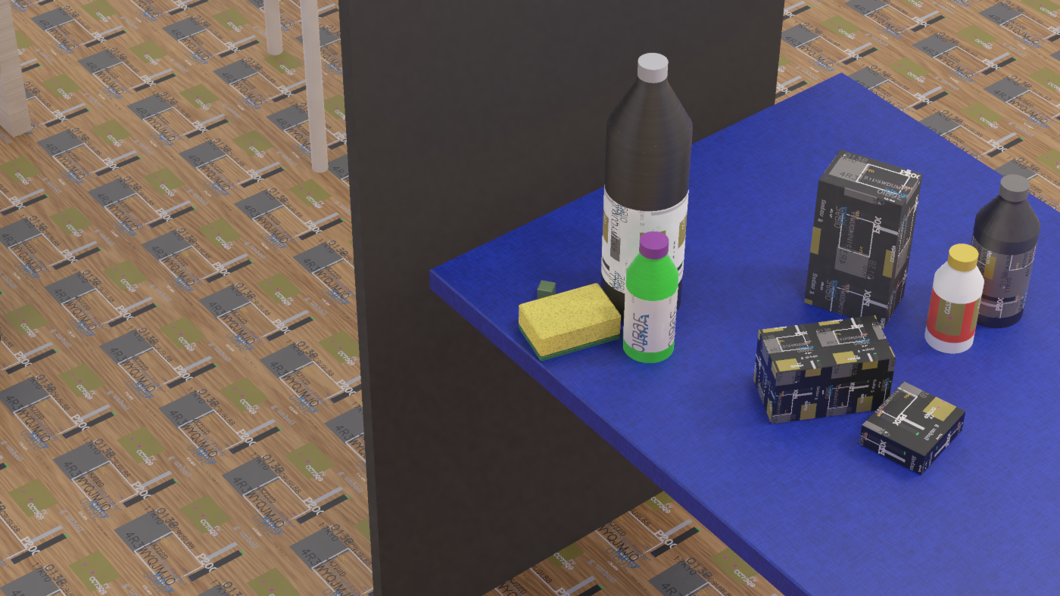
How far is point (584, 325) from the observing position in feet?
7.481

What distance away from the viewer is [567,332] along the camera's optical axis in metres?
2.274

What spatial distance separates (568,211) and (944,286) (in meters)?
0.458

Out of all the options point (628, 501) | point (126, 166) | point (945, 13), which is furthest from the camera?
point (945, 13)

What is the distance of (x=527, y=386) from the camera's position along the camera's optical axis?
283.9 centimetres

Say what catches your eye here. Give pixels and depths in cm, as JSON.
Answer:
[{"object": "box", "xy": [823, 369], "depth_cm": 217.8}]

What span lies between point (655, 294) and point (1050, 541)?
1.519ft

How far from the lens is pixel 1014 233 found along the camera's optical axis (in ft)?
7.392

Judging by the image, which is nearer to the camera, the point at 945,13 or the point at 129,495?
the point at 129,495

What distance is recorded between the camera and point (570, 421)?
2945 millimetres

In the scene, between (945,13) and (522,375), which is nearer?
(522,375)

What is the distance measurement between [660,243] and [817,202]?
0.605ft

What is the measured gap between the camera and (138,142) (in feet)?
12.599

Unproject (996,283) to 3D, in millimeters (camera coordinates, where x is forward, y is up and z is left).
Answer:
(2292, 16, -494)

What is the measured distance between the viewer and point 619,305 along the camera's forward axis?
232.5cm

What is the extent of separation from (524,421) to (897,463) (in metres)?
0.798

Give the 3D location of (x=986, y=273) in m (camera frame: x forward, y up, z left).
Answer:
(2.290, 0.026, -0.483)

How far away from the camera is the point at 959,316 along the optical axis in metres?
2.266
